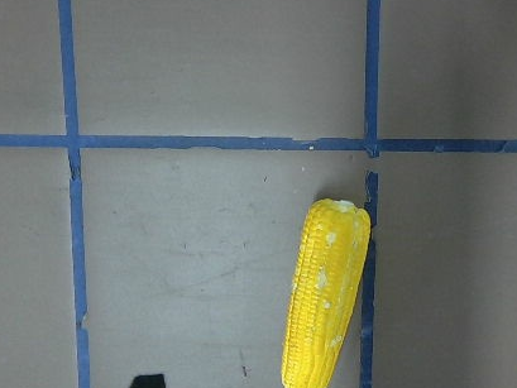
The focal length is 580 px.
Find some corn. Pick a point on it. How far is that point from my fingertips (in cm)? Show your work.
Where the fingertips would meet: pixel (340, 385), depth ~ 16.0 cm
Corn: pixel (335, 235), depth ~ 43.3 cm
Ahead = object depth - fingertip depth = 43.3 - 16.0 = 27.3 cm
Right of the fingertips ~ 1.6 cm
Down from the fingertips ~ -1.1 cm
Total distance = sqrt(ahead**2 + right**2 + down**2) = sqrt(27.3**2 + 1.6**2 + (-1.1)**2) = 27.4 cm
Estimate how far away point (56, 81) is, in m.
0.47
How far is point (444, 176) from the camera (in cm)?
46.8
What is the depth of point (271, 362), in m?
0.50
